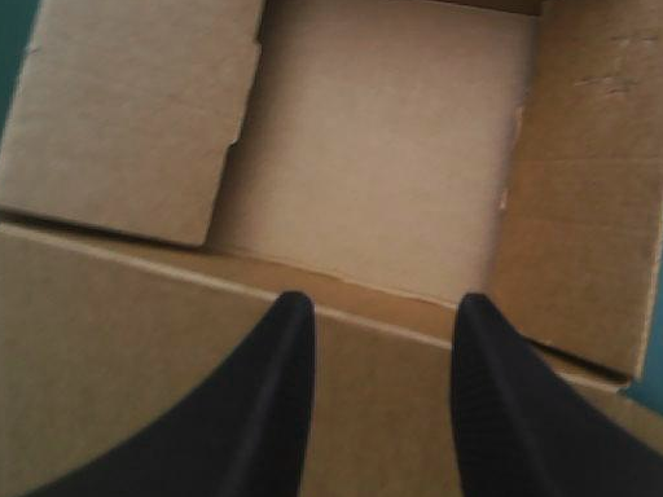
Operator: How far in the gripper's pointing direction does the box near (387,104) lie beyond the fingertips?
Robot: 0.26 m.
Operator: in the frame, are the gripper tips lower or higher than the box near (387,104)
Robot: Lower.
